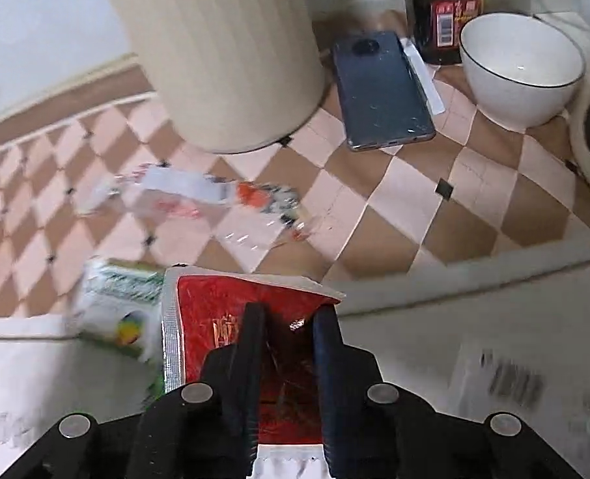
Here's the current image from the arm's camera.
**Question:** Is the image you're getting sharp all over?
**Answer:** No, parts of it are blurred, especially the packets on the left and the barcode at the lower right.

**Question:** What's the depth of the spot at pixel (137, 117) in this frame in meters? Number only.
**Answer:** 0.416

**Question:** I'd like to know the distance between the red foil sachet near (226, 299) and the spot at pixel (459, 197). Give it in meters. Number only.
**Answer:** 0.219

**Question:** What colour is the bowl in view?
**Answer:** The bowl is white.

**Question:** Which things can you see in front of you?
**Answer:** Packets, a phone-like dark object, a bowl, a large cylindrical container and a patterned cloth

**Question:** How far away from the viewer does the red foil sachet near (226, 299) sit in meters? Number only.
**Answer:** 0.126

